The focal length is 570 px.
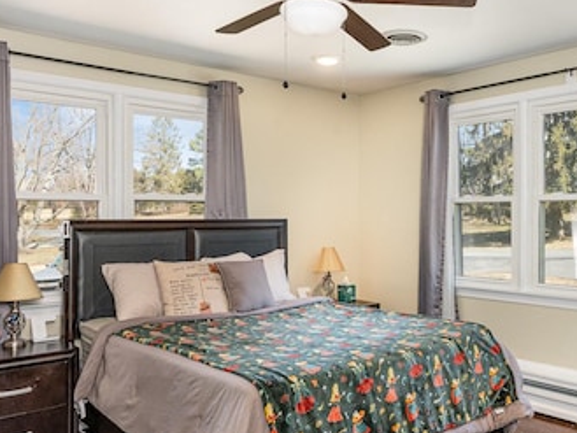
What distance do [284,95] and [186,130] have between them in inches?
37.3

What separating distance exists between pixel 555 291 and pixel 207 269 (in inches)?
96.8

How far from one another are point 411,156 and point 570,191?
1.52 m

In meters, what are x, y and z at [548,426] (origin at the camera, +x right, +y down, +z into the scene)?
(1.74, 1.42, 3.62)

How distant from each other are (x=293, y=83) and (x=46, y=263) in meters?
2.42

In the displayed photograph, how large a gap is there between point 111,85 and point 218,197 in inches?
42.2

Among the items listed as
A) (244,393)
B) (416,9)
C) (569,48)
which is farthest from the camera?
(569,48)

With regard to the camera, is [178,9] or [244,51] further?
[244,51]

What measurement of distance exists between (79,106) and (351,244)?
2.62 meters

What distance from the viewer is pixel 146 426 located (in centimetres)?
275

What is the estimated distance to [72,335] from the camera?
3884mm

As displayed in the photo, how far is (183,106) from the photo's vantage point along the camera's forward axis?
4624 mm

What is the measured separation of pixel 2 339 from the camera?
3.74 meters

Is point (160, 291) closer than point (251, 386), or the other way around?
point (251, 386)

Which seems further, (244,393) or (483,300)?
(483,300)

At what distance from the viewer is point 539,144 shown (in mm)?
4056

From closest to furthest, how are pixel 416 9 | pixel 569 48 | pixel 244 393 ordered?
pixel 244 393 → pixel 416 9 → pixel 569 48

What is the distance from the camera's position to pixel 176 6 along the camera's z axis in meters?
3.40

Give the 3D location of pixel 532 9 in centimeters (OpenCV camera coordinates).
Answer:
(141, -121, 314)

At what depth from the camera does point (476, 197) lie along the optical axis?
454cm

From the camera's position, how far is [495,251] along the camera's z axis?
442cm

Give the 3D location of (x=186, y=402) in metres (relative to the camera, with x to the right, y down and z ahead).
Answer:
(-0.41, 0.78, 2.53)

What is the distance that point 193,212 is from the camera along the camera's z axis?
471 centimetres
